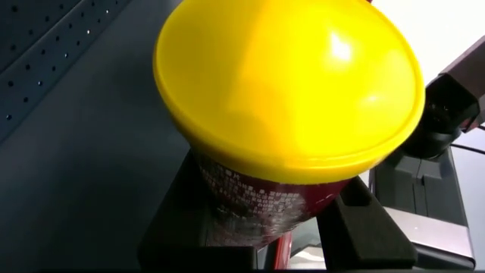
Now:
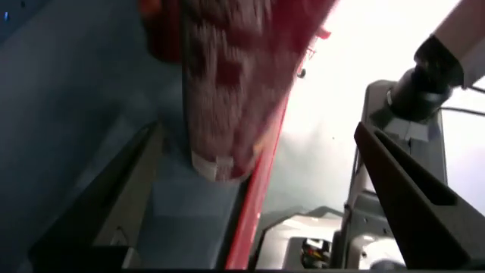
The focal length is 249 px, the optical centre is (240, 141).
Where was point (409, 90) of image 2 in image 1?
[419, 131]
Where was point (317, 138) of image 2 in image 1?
hidden
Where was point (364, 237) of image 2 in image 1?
out of view
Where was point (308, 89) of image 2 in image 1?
hidden
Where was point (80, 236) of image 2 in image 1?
on the gripper
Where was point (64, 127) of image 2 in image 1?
[81, 213]
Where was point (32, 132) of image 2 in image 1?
[49, 222]
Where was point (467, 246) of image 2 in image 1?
on the gripper
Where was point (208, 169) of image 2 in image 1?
hidden
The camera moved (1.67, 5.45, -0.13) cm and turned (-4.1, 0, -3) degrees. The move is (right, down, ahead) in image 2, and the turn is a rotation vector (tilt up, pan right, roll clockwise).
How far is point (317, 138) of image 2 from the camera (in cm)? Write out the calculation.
Match in image 1: hidden, so can't triangulate
Depth by eye ≈ 141.6 cm
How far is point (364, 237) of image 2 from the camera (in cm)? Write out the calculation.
Match in image 1: out of view, so can't triangulate
Depth by eye ≈ 38.3 cm
